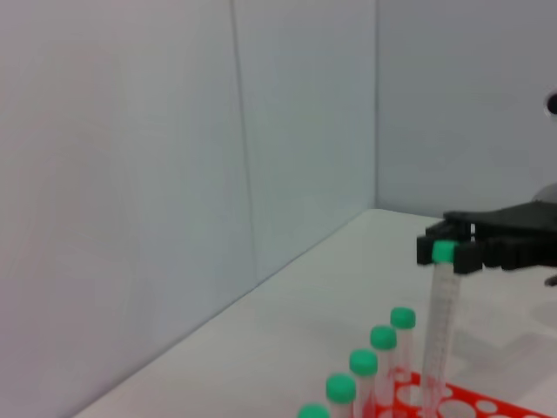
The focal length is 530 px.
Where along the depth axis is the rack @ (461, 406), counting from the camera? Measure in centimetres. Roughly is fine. The camera is 44 centimetres from the rack @ (461, 406).
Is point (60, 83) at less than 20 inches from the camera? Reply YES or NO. YES
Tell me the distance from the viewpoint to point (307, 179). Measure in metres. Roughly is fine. I'd say 0.79 metres.
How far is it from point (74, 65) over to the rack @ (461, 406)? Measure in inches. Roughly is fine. Roughly 17 inches in a straight line.
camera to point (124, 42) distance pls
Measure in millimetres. Roughly 483 millimetres from the viewpoint.
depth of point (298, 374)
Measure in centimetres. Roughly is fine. The depth is 56 centimetres.
